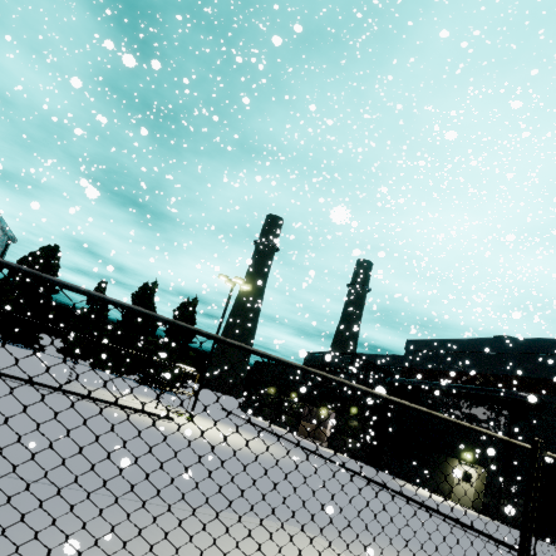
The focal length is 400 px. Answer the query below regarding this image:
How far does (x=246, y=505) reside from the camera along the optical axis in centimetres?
1070

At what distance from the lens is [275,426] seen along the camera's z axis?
48203 millimetres

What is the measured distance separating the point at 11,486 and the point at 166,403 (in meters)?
27.8

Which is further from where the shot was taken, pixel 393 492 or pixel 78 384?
pixel 78 384

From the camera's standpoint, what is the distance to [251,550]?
695cm

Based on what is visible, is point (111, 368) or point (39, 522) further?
point (111, 368)

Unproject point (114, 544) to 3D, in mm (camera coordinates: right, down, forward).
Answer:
(-2388, 3895, 5537)

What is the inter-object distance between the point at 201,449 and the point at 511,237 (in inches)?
587

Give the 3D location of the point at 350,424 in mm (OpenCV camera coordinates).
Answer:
(6647, 13807, 37026)

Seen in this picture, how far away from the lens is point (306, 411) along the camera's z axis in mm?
44760

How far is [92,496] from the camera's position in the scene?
279 inches

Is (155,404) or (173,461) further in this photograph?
(155,404)

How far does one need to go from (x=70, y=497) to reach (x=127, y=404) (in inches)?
653

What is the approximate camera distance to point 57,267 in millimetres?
57051

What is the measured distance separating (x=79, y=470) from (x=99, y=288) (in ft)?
158

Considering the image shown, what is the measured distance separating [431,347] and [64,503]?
3048 centimetres

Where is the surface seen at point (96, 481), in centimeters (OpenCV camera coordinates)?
(-419, 469, 876)

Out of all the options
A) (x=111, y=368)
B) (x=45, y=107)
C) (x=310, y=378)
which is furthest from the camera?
(x=111, y=368)

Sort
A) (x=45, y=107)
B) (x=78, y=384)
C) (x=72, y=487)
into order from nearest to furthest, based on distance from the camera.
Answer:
(x=72, y=487) → (x=45, y=107) → (x=78, y=384)

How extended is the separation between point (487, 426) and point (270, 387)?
105 feet

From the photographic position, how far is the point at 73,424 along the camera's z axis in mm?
13924

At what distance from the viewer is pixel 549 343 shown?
2467 centimetres

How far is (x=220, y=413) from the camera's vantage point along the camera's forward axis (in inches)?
1660
